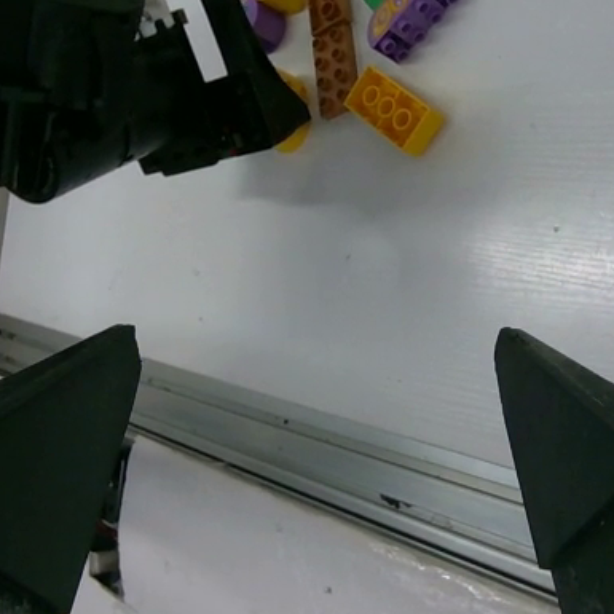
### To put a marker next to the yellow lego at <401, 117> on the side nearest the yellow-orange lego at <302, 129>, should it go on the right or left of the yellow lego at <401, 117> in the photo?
left

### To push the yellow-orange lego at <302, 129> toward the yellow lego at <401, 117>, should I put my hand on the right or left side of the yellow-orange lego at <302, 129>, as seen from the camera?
left

